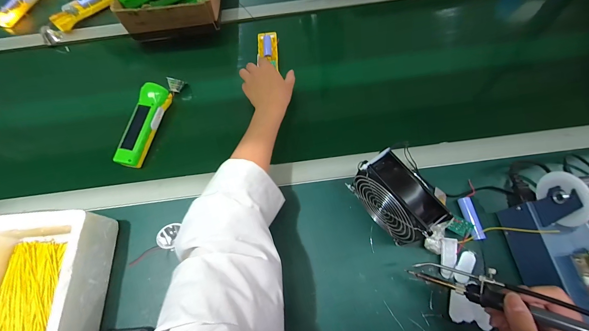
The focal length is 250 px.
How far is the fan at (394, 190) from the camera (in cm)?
37.0
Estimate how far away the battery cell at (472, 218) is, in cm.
40.3
